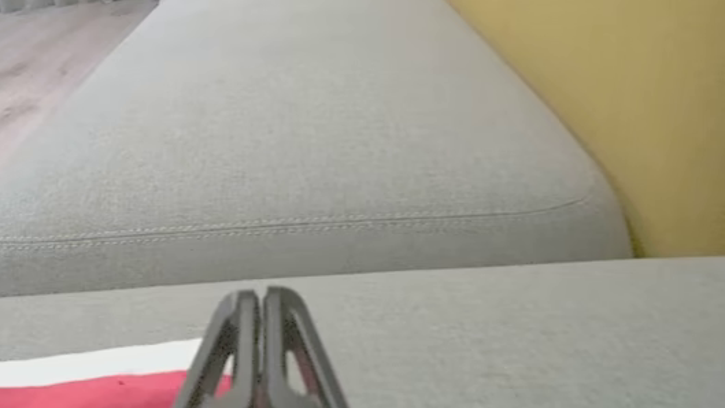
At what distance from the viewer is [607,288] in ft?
1.21

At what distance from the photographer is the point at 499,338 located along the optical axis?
1.041ft

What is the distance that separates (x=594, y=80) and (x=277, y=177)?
1.027 feet

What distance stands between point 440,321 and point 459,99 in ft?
1.25

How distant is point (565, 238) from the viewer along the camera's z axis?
0.53m

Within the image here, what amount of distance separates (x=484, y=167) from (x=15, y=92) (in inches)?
74.41

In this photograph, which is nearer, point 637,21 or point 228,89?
point 637,21

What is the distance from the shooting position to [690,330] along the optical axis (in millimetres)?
330

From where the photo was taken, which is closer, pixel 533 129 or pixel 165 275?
pixel 165 275

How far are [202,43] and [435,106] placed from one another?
1.200 feet

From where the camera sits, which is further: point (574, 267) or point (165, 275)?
point (165, 275)

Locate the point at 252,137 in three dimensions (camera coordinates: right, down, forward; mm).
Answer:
(-96, -58, 584)

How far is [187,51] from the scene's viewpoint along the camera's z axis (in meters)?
0.83

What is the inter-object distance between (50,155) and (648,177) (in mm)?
504

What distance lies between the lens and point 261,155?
1.839 feet

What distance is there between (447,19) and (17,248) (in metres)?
0.69

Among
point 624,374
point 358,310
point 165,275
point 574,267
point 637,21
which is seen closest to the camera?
point 624,374

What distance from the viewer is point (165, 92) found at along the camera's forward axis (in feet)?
2.27

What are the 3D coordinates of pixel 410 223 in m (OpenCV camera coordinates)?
(0.034, 0.015, 0.513)

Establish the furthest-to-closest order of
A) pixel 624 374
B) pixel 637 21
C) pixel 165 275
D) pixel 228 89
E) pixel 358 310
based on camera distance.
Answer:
pixel 228 89, pixel 637 21, pixel 165 275, pixel 358 310, pixel 624 374

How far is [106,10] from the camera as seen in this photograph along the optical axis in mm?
3104

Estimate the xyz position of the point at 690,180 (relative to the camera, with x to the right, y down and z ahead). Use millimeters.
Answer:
(231, -16, 527)

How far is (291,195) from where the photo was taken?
52.3 cm
